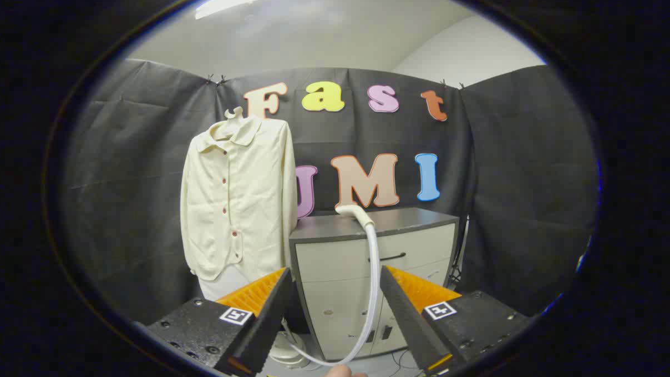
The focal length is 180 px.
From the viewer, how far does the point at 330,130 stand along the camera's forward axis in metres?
0.90

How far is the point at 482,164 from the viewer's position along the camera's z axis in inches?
36.63

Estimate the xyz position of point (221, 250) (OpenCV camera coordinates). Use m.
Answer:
(-0.350, 0.212, 0.449)

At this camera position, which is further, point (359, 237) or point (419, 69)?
point (419, 69)

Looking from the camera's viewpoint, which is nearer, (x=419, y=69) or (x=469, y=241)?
(x=469, y=241)

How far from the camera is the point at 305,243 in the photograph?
450 mm

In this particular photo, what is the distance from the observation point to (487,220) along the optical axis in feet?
2.94

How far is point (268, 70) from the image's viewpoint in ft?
2.84

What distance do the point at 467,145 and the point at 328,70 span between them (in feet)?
3.47

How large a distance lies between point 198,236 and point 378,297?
63.9 centimetres

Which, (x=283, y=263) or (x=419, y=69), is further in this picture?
(x=419, y=69)

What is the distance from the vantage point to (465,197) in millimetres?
990

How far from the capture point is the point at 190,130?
2.197ft

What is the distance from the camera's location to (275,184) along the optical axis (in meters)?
0.49

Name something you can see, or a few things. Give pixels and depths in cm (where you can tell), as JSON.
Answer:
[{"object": "white hose", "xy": [375, 288]}, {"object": "grey cabinet", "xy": [422, 249], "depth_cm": 48.6}, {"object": "cream button-up shirt", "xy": [234, 196], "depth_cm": 48.1}, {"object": "hanger", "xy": [234, 113]}]

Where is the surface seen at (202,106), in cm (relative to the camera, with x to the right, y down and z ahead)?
(-75.3, -54.8, 72.2)

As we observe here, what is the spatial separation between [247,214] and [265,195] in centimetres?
8.5

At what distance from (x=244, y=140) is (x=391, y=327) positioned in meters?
0.96
